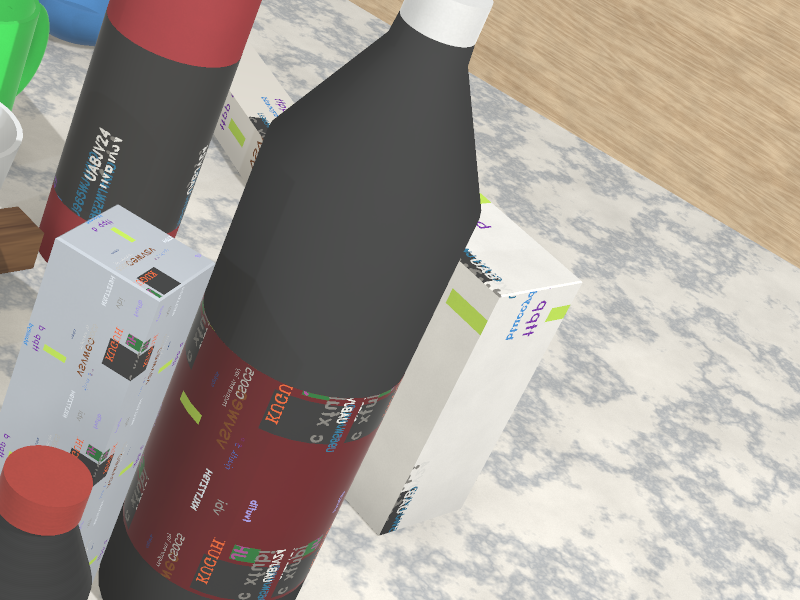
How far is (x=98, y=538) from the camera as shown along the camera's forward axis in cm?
60.4

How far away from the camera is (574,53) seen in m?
3.350

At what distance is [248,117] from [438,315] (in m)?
0.351

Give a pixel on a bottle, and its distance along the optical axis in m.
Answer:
(308,320), 0.562 m

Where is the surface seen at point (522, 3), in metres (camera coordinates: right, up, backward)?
(0.275, 0.666, -3.387)

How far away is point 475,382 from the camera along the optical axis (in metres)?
0.736

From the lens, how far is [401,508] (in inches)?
30.35

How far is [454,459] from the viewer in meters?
0.775

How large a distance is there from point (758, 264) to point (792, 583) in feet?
1.388

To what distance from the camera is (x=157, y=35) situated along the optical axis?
779mm

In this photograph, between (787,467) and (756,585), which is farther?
(787,467)

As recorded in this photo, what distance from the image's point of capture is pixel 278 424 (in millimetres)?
586

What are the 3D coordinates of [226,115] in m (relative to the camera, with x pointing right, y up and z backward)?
(-0.121, 0.129, -1.054)

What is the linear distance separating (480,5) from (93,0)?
27.06 inches

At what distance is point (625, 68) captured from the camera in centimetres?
329.4

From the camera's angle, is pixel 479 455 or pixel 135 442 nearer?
pixel 135 442

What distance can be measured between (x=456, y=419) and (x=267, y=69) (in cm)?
44.0

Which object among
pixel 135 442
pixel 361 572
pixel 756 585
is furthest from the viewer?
pixel 756 585
